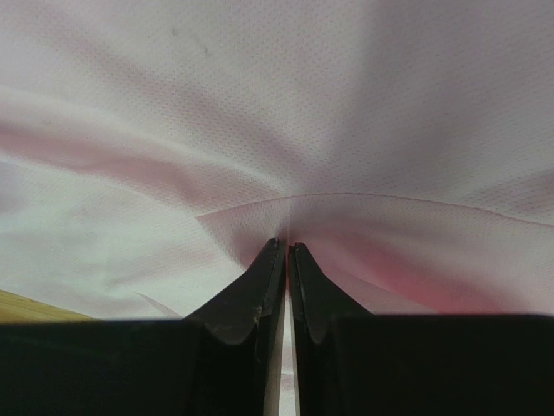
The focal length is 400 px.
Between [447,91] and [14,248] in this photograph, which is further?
[14,248]

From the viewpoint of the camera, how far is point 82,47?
13.0 cm

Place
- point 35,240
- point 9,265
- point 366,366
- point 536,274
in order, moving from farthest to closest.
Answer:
point 9,265
point 35,240
point 536,274
point 366,366

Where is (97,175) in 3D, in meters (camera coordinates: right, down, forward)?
(-0.075, -0.014, 0.170)

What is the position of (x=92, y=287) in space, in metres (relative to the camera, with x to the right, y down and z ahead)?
(-0.110, 0.048, 0.244)

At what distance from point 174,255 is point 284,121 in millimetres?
101

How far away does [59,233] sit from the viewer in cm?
21.3

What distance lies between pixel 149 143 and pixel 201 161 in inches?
0.86

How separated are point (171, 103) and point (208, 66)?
20mm

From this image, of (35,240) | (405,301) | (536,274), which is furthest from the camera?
(35,240)

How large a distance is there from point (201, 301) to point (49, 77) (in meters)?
0.127

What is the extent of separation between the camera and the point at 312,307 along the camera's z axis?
84 millimetres

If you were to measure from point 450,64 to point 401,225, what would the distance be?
0.059 meters

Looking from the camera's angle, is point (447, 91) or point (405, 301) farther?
point (405, 301)

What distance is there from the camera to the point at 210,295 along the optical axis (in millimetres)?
209

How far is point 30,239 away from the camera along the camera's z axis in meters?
0.226

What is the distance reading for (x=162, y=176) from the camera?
0.522 ft

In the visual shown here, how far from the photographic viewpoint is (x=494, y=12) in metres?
0.091

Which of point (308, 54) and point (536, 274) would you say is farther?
point (536, 274)

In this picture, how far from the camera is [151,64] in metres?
0.126

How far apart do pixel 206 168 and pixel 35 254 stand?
148mm

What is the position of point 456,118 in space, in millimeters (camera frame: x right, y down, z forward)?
(50, -25, 110)

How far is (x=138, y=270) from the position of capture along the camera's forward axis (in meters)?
0.216
